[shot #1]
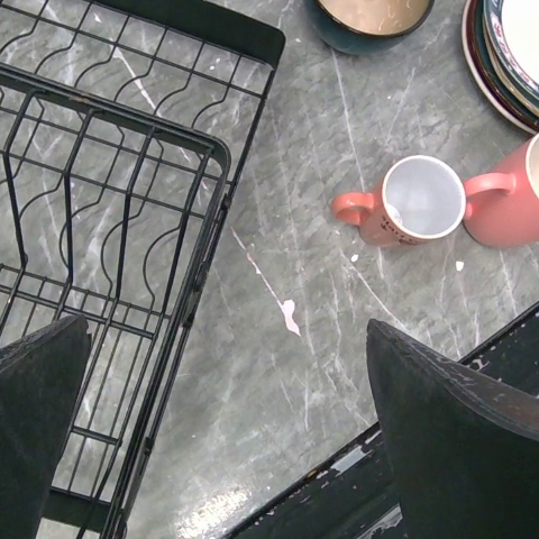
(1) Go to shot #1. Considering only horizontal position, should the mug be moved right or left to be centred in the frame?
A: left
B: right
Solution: A
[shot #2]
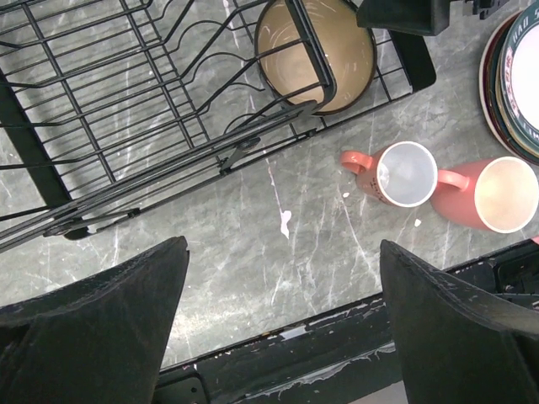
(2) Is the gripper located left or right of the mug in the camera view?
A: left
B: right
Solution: A
